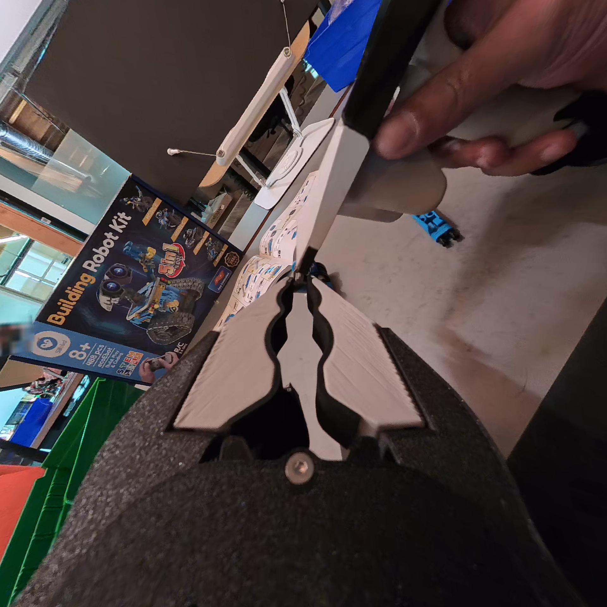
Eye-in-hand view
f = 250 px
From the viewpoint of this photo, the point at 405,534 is 4.3 centimeters away.
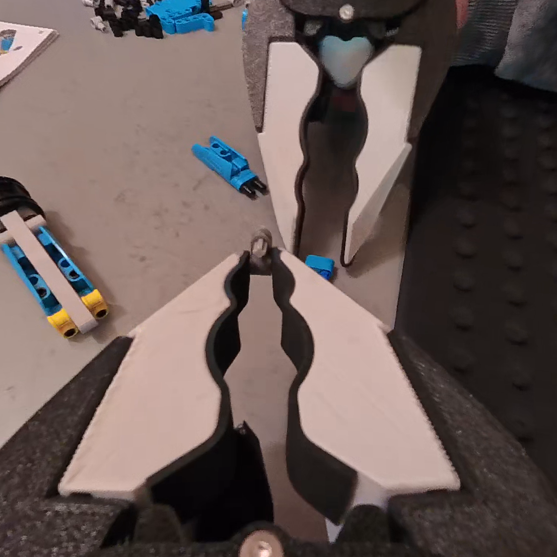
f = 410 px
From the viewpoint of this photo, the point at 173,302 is 10.4 centimeters away.
